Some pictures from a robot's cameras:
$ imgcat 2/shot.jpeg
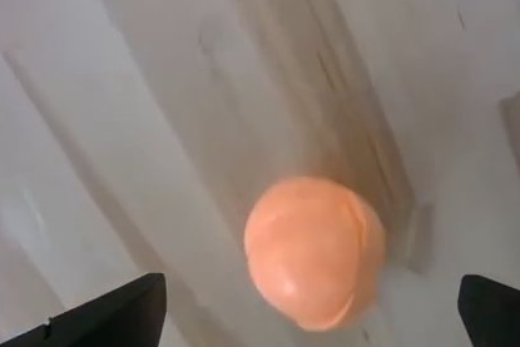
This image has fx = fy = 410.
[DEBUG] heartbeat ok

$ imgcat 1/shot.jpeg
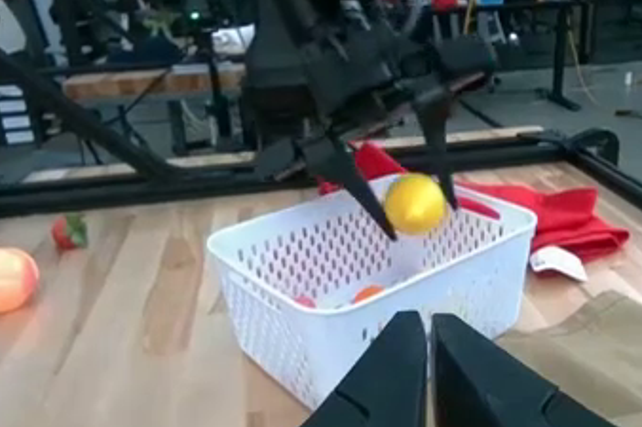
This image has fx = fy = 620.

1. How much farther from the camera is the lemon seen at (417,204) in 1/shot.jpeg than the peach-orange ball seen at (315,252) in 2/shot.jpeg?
27.6 centimeters
